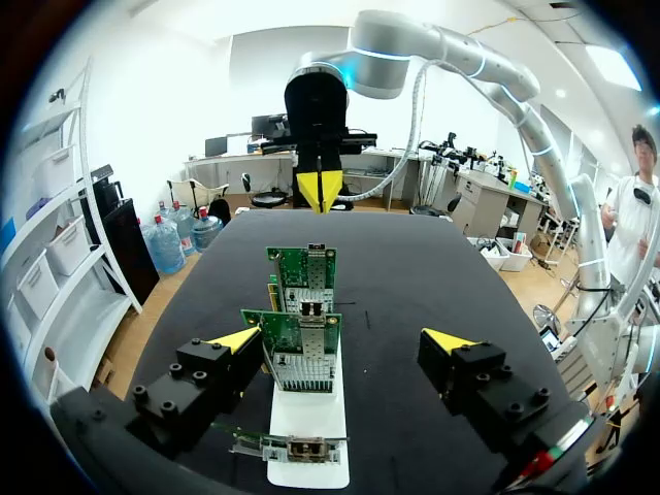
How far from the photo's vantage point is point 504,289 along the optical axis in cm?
37.9

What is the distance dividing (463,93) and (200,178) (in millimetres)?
3820

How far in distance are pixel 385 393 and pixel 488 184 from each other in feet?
6.719

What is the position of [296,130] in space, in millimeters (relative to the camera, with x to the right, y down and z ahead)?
(-52, -144, 224)

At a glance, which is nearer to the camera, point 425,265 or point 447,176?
point 425,265

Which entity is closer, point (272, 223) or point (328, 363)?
point (328, 363)

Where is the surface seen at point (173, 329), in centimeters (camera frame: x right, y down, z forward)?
(-26.3, 12.2, 25.2)

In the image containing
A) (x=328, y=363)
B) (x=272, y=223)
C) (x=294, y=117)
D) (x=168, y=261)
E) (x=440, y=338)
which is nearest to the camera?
(x=440, y=338)

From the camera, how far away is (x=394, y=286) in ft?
1.259

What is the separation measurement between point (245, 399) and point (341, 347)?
0.475ft

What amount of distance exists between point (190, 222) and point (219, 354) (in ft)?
6.410

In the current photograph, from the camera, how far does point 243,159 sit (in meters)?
2.026

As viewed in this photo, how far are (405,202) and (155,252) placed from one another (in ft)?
9.796

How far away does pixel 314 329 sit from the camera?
132 mm

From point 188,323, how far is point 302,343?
0.255m

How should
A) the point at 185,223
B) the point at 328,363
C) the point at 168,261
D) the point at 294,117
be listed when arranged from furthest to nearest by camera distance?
the point at 185,223, the point at 168,261, the point at 294,117, the point at 328,363

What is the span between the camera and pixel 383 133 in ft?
8.129

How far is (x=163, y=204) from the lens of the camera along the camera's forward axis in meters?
1.563

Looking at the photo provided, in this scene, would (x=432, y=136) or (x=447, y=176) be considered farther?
(x=432, y=136)

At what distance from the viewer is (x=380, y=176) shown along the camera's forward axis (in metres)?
2.516

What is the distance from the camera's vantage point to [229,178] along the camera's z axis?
275.8 centimetres

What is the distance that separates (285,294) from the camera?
0.216 m

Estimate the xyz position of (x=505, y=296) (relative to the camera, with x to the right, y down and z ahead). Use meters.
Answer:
(0.354, 0.095, 0.359)
